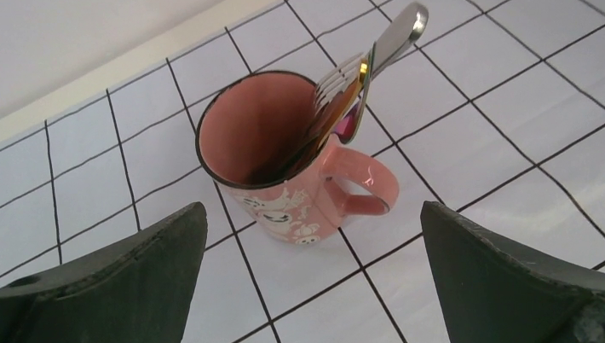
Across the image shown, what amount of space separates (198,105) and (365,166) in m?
0.26

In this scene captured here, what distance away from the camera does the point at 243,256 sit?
12.39 inches

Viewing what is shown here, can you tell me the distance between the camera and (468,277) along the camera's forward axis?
0.338ft

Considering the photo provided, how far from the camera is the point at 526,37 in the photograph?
0.35 metres

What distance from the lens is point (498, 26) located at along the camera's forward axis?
0.36 meters

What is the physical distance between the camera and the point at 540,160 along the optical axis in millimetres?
290

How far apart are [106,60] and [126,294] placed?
0.47 meters

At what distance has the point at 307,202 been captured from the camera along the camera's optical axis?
0.23 metres

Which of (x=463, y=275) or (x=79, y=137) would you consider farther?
(x=79, y=137)

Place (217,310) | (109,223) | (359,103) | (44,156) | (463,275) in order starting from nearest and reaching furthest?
(463,275) < (359,103) < (217,310) < (109,223) < (44,156)

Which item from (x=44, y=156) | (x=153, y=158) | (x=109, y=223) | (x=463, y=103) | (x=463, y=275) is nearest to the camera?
(x=463, y=275)

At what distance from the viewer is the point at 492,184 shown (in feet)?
0.95

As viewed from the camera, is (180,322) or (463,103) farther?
(463,103)

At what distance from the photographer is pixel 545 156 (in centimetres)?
29.0

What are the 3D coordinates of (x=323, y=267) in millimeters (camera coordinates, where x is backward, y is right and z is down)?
(-293, 17, 77)

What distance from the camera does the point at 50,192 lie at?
39.9 cm

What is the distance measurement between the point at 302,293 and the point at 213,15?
0.37 meters

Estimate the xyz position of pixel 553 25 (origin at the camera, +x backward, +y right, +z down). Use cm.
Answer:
(-34.8, 24.9, -14.5)

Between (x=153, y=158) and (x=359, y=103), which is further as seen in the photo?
(x=153, y=158)

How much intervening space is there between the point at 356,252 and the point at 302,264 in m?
0.04

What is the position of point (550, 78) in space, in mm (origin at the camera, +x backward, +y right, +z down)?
(-321, 227, -84)

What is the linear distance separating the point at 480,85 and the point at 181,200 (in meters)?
0.30

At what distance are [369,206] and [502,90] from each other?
7.39 inches
